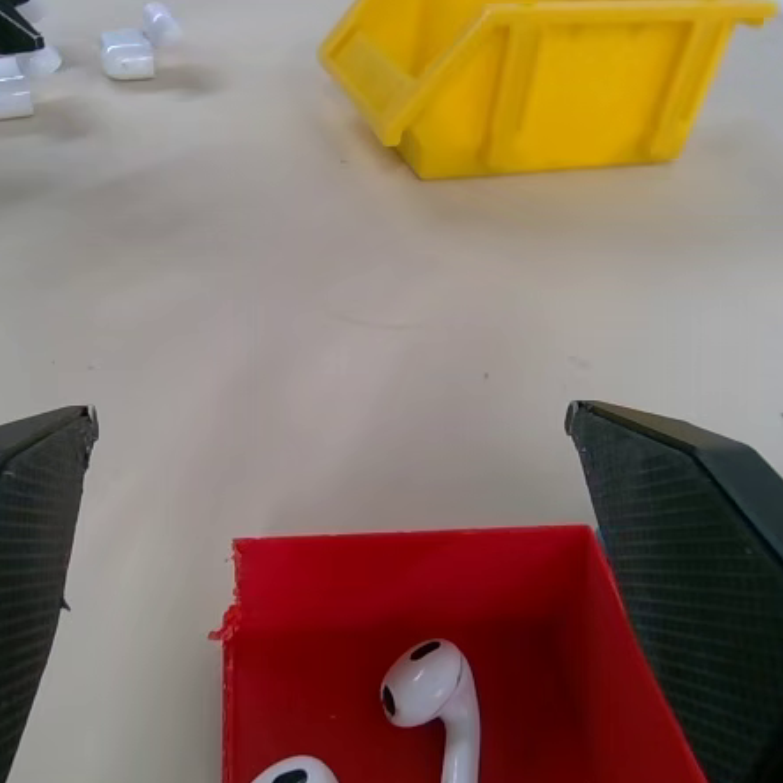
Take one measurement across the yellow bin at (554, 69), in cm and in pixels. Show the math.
Real size ≈ 19.0 cm
Edges: (328, 69), (715, 69)
Size in pixels = 715 - 328 = 387 px
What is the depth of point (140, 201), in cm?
31.2
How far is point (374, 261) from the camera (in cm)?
28.2
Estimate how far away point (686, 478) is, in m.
0.074
